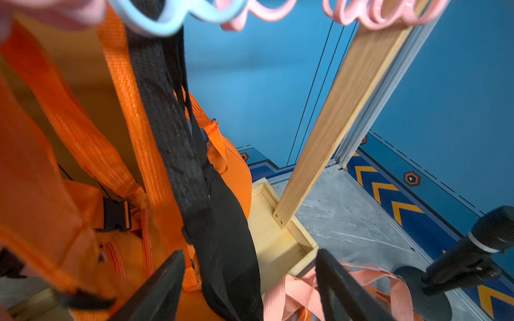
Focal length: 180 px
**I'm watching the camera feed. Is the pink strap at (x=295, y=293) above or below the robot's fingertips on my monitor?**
Below

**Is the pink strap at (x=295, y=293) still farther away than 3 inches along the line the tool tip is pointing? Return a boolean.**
True

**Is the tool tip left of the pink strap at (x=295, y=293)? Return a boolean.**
True

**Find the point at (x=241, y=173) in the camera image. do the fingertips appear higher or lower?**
Lower

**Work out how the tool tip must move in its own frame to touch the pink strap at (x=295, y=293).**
3.5 inches to the right, 12.3 inches down, 5.8 inches forward

